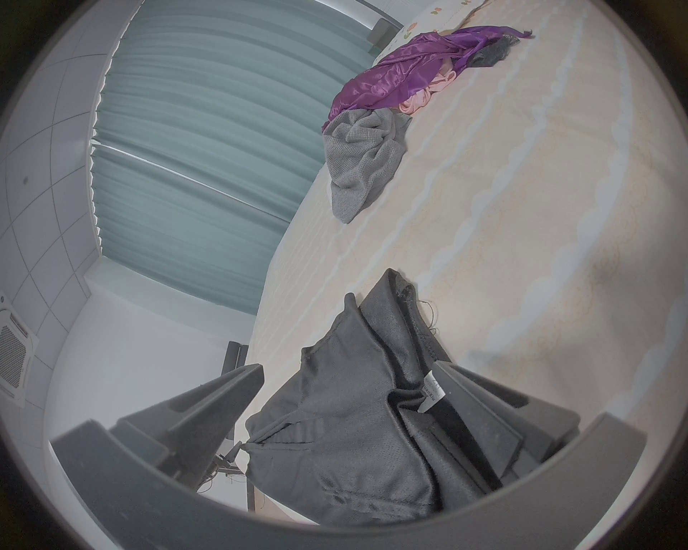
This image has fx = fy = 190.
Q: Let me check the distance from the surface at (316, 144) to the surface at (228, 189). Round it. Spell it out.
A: Thirty-three inches.
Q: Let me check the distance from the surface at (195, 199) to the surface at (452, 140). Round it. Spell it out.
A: Seventy-seven inches.
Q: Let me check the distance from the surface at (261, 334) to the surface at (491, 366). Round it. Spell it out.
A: Thirty-two inches.
